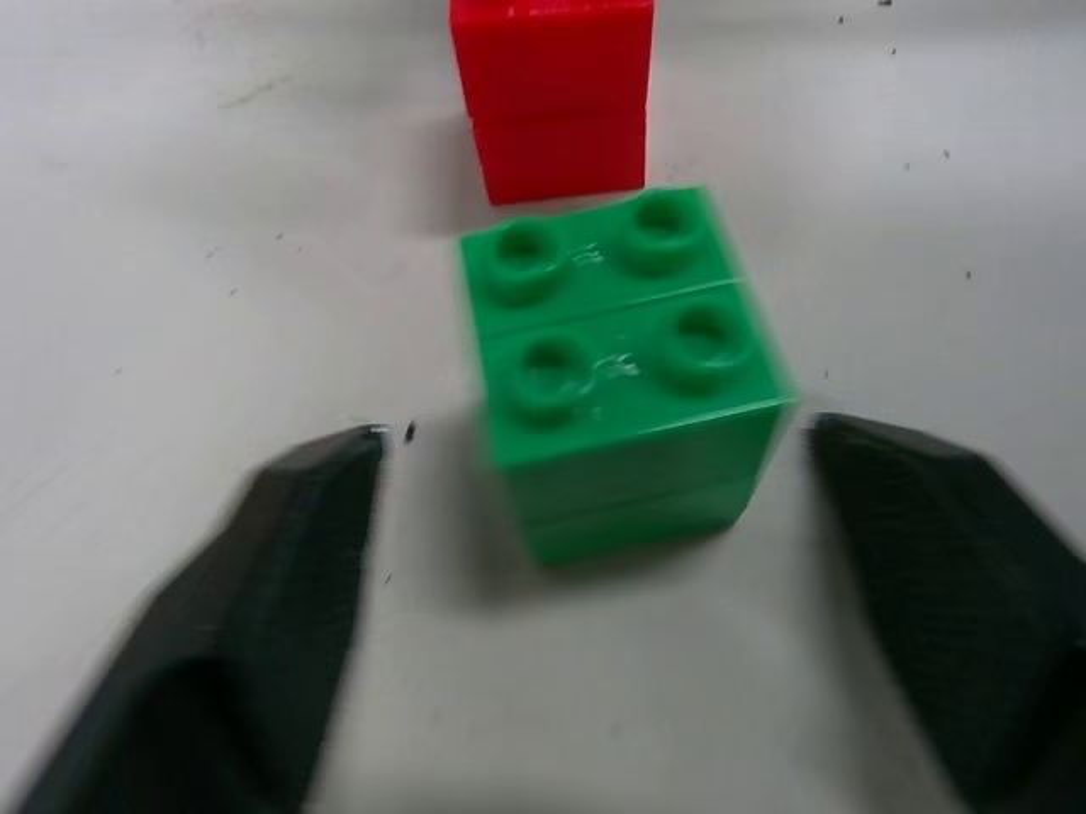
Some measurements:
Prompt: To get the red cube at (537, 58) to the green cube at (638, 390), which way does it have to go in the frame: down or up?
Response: down

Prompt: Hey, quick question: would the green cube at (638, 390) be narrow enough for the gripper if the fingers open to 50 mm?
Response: yes

